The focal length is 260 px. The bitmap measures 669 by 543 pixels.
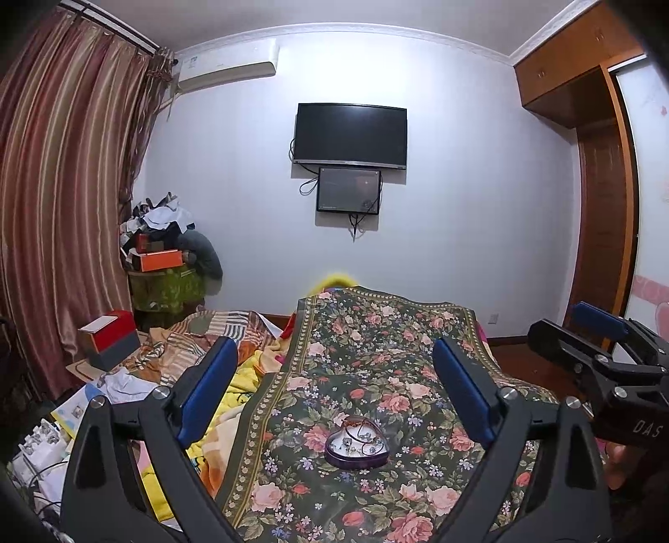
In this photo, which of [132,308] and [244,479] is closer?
[244,479]

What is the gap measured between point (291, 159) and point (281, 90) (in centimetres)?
57.8

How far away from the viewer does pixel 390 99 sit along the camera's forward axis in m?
1.494

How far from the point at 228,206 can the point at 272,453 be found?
1.681 meters

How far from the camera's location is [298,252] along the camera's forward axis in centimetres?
173.3

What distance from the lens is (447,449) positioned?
0.340 m

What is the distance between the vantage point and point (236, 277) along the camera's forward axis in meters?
1.784

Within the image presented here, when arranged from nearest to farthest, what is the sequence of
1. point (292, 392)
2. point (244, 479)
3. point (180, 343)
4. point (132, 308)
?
point (244, 479), point (292, 392), point (180, 343), point (132, 308)

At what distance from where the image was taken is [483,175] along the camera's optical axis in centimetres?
156.1

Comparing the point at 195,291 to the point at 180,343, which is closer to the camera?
the point at 180,343

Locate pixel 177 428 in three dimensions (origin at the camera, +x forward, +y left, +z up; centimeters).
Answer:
(6.0, 5.2, -5.2)

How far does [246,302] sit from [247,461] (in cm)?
159.8

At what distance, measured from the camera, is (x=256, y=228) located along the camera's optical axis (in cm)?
170.7

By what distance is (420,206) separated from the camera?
163.3 cm

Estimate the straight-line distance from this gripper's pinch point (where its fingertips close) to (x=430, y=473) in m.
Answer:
0.359

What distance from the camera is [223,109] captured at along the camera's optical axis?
1546mm

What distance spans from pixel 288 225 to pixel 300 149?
518 millimetres

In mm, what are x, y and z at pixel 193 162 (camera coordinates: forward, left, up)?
(1621, 1081, 811)

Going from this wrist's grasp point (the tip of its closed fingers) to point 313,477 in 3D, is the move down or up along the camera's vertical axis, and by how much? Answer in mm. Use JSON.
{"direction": "down", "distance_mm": 264}

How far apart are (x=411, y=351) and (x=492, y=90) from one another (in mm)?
2093

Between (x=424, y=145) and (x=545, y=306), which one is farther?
(x=545, y=306)

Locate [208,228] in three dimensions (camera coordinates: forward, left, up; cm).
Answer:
(171.0, 93.5, 30.1)

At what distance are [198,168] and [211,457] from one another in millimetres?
1885

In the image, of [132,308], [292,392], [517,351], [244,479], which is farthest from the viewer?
[517,351]

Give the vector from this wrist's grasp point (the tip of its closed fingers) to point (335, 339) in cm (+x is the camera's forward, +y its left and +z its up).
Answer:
(68.0, 0.2, -19.2)

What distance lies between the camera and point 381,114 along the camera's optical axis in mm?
1460

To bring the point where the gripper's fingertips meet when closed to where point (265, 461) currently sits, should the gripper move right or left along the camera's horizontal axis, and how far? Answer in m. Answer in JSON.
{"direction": "left", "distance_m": 0.112}
